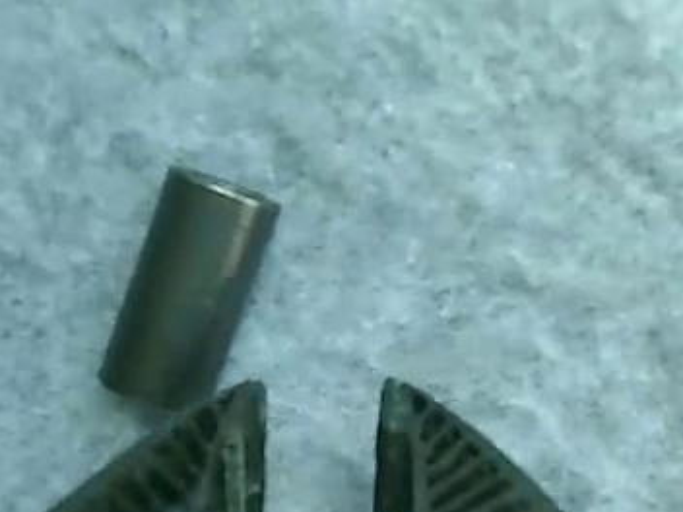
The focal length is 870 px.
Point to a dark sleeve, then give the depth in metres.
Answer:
[191,286], 0.124 metres

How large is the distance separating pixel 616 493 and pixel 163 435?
0.07 meters

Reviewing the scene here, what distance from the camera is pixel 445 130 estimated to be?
5.30 inches

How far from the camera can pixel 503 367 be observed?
0.457ft

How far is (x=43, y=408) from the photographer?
0.468 feet

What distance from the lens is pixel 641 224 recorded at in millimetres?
136

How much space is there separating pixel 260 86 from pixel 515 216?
0.145 ft

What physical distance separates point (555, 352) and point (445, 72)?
0.05 m

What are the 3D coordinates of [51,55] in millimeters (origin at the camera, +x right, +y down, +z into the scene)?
(-45, -31, 135)

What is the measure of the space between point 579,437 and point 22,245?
0.09 metres

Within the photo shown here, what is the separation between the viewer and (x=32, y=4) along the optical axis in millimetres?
134

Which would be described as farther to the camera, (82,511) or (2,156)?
(2,156)

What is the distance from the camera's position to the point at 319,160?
0.14 m

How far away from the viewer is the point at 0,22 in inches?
5.31

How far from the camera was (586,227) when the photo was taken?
0.14m

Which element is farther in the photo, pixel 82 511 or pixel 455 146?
pixel 455 146

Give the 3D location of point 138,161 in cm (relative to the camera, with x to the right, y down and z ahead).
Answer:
(-3.2, -1.5, 13.7)

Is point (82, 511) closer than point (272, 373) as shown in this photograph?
Yes
